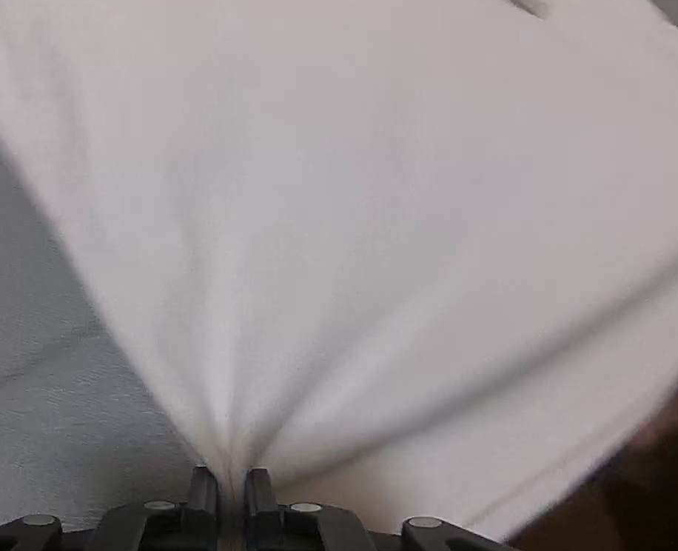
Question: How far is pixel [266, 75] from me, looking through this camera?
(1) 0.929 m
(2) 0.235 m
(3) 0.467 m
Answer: 2

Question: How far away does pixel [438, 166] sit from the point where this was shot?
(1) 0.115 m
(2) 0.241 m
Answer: 2

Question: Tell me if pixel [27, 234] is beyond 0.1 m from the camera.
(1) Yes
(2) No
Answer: 1

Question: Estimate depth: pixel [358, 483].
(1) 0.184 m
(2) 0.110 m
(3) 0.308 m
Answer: 1

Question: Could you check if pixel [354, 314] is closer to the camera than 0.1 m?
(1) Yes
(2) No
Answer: 2

